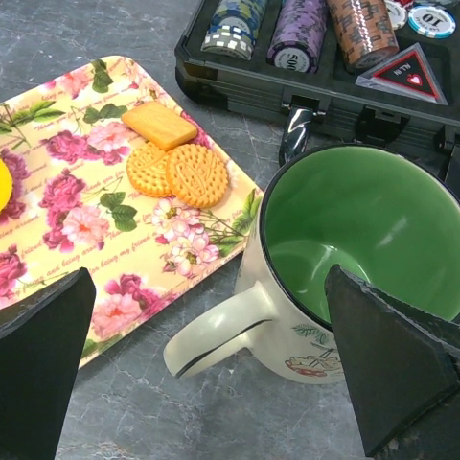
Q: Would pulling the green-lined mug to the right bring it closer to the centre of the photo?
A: no
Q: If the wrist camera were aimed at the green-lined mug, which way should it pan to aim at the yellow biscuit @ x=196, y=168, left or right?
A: left
